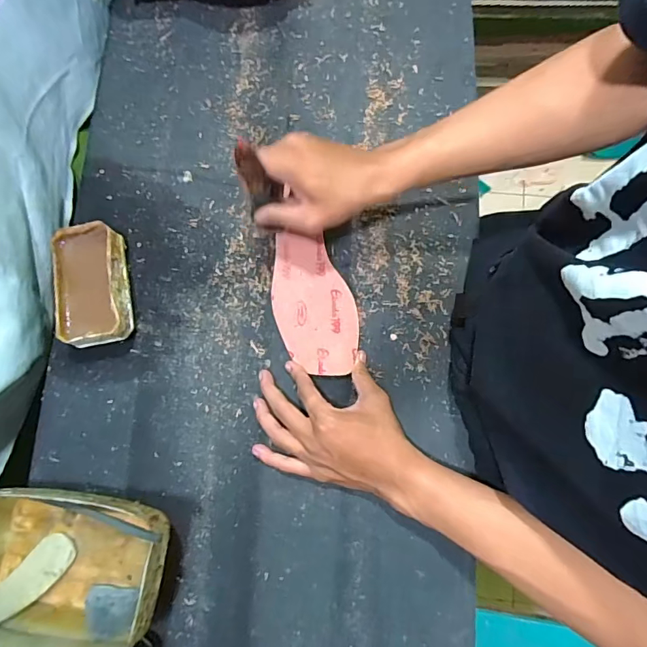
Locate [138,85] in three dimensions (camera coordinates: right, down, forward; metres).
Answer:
(-0.229, -0.296, 0.551)

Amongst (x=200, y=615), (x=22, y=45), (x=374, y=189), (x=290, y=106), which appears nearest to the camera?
(x=374, y=189)

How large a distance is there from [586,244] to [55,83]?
33.87 inches

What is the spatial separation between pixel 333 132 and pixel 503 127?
0.229m

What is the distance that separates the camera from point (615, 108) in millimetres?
327

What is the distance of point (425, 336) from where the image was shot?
48.0cm

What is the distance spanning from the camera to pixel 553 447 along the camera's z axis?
0.288 metres

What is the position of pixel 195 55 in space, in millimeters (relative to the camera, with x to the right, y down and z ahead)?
(-165, -346, 572)

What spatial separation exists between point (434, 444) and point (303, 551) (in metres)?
0.168

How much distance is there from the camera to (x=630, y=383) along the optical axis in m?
0.238

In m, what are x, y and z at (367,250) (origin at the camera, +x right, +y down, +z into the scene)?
(0.050, -0.083, 0.507)

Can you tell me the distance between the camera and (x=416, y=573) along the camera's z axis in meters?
0.435

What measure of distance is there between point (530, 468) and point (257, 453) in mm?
258

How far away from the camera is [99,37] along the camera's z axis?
81.7 centimetres

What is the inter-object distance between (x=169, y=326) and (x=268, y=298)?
11.6 centimetres

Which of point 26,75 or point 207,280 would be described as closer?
point 207,280

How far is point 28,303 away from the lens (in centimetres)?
63.2

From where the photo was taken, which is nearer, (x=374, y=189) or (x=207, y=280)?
(x=374, y=189)

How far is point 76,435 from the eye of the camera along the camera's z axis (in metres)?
0.458

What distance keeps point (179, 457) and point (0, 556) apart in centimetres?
18.2

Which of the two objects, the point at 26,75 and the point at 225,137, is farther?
the point at 26,75

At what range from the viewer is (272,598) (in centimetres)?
43.1

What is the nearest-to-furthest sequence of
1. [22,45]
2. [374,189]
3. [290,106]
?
[374,189] → [290,106] → [22,45]
